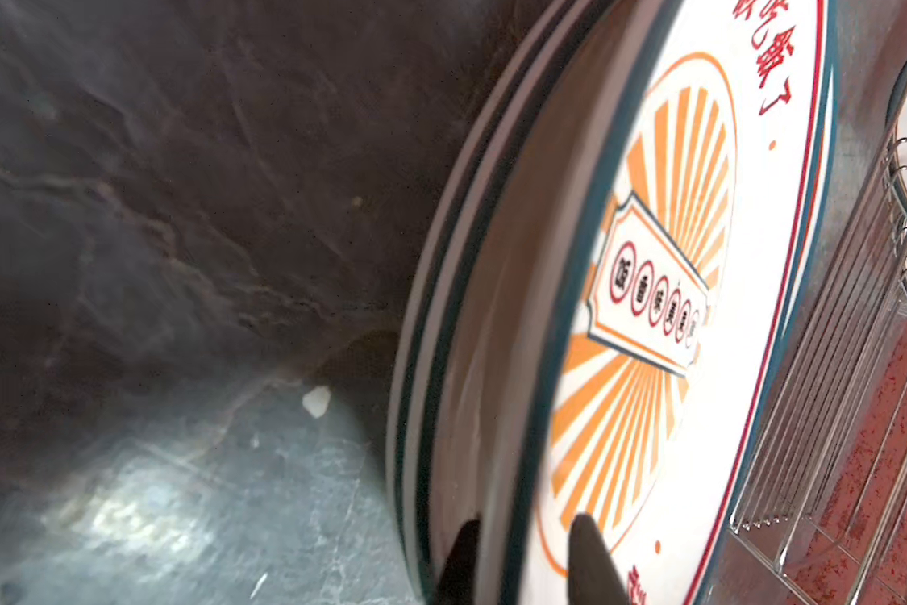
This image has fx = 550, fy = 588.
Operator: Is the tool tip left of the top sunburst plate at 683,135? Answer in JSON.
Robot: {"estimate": true}
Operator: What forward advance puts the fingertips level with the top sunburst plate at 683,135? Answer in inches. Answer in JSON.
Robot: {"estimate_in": 2.9}
